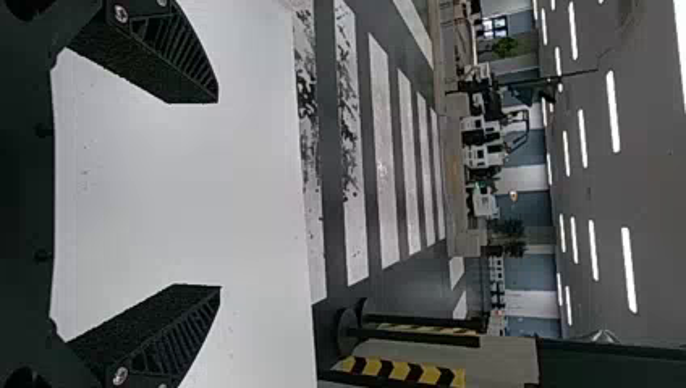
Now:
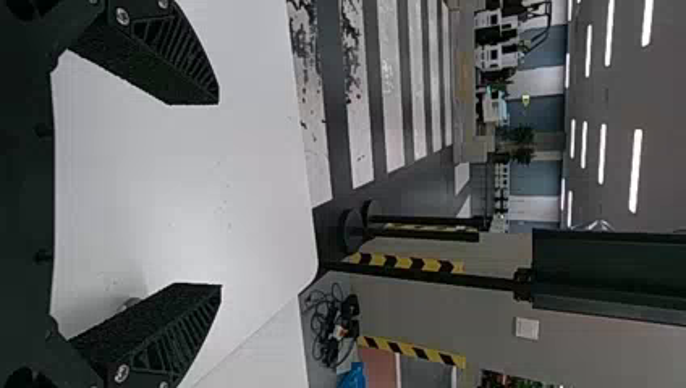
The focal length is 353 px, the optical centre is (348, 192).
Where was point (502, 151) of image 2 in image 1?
[494, 243]
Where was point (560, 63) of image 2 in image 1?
[542, 162]
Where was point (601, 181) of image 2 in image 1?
[596, 278]
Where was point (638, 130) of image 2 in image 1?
[624, 227]
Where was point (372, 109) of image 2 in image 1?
[368, 206]
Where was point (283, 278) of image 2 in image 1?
out of view
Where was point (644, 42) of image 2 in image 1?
[615, 149]
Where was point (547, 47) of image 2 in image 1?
[528, 148]
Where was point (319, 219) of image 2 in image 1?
[312, 319]
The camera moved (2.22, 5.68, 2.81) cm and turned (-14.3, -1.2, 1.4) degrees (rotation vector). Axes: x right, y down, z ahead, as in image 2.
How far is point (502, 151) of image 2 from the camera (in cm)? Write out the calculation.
In image 1: (494, 243)
Lens distortion: small
Corrected for the turn = (494, 243) rotated by (14.3, 1.2, -1.4) degrees = (502, 151)
Disparity in x = 502 − 502 = 0 px, too small to triangulate
Depth by eye ≈ 1331.1 cm
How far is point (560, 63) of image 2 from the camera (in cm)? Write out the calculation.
In image 1: (542, 162)
Lens distortion: small
Corrected for the turn = (542, 162) rotated by (14.3, 1.2, -1.4) degrees = (561, 63)
Disparity in x = 561 − 560 = 1 px, too small to triangulate
Depth by eye ≈ 1202.0 cm
